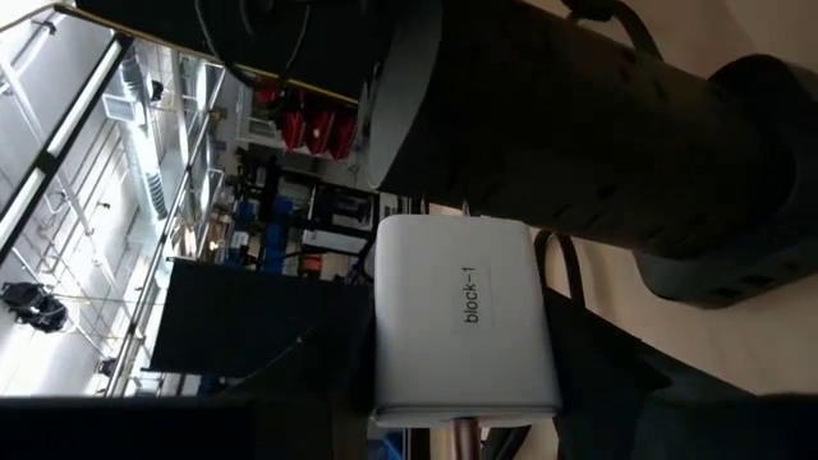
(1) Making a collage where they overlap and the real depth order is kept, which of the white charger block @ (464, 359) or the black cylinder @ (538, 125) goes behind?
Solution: the black cylinder
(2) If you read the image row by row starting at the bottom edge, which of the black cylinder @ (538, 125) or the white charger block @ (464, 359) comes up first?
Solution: the white charger block
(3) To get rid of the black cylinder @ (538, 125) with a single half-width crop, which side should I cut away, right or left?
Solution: right
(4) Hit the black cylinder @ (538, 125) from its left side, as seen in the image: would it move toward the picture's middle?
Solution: no
